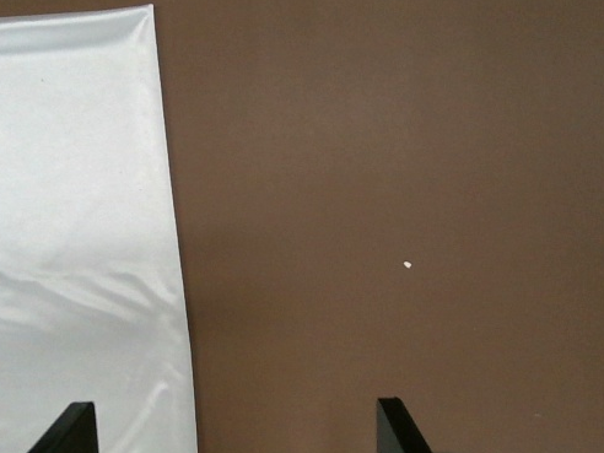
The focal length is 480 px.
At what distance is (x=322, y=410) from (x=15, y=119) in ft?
1.848

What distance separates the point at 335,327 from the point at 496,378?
242 mm

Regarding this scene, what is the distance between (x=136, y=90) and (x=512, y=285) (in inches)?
22.08

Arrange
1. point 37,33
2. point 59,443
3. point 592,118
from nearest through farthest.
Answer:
point 59,443 < point 37,33 < point 592,118

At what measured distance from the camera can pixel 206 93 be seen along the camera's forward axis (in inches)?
23.54

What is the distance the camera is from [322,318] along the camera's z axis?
647 millimetres

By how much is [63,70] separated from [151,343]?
37.1cm

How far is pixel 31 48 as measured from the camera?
57.0cm

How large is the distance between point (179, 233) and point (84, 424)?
1.619 feet

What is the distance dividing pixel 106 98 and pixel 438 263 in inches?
19.07

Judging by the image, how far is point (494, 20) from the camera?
2.027 feet

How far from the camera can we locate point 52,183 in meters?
0.593

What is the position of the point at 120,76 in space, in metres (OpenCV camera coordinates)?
(-0.228, -0.189, 0.585)

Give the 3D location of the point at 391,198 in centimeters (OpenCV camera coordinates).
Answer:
(11.6, -3.7, 63.5)

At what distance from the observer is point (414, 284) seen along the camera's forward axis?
652 mm

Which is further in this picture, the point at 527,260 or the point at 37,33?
the point at 527,260

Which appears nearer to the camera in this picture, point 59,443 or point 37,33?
point 59,443

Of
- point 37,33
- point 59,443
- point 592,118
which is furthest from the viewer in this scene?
point 592,118

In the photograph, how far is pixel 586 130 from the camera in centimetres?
64.6

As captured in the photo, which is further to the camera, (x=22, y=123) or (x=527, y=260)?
(x=527, y=260)

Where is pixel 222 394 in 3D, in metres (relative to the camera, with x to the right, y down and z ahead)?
(-0.110, 0.234, 0.649)

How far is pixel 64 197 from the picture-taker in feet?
1.958

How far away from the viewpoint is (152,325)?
627 mm
